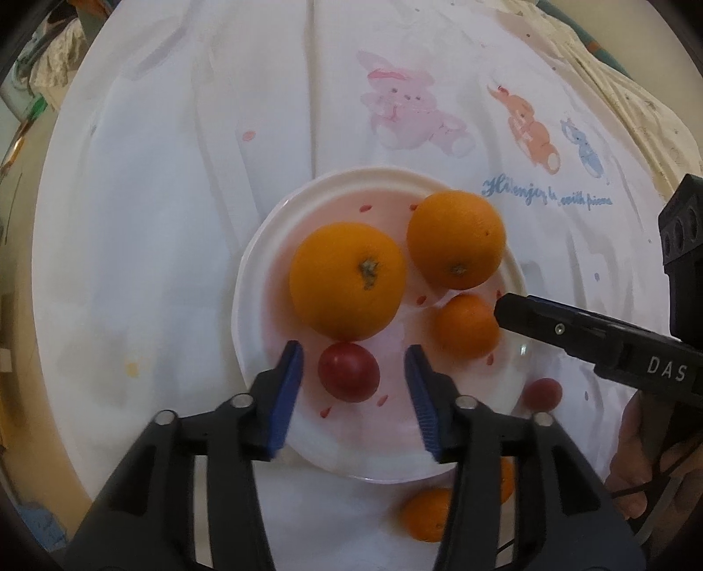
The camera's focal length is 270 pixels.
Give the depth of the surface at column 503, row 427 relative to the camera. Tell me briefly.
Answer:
It's about 6.7 centimetres away.
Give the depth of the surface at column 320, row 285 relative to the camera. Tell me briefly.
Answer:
It's about 11.9 centimetres away.
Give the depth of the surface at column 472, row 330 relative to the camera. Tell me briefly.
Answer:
It's about 14.5 centimetres away.
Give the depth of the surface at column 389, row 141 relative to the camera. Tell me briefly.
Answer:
It's about 19.9 centimetres away.
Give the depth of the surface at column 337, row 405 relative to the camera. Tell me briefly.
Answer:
It's about 14.4 centimetres away.
